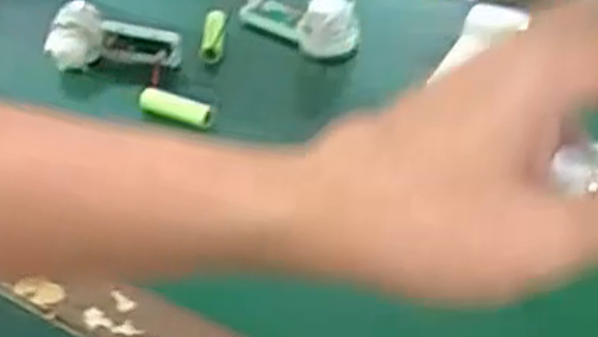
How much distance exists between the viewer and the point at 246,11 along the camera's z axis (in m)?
0.780

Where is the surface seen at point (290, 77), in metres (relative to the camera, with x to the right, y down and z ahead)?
(-0.007, -0.070, 0.790)

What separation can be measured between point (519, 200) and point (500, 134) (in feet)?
0.069

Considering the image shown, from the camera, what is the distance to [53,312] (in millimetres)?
538

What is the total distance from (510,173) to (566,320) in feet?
0.781

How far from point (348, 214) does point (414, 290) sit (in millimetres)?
33

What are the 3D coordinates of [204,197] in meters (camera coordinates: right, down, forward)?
(-0.031, 0.009, 0.324)

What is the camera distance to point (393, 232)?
0.318 meters

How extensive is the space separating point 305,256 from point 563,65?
0.098 m

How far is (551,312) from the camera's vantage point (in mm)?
532

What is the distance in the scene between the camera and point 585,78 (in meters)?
0.322

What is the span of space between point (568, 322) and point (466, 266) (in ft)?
0.777

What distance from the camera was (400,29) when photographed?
88.8 cm

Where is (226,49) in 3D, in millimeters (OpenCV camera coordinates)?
(-58, -93, 801)

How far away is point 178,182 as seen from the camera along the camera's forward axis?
326mm

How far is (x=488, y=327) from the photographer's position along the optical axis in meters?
0.538

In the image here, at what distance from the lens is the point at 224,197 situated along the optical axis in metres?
0.324
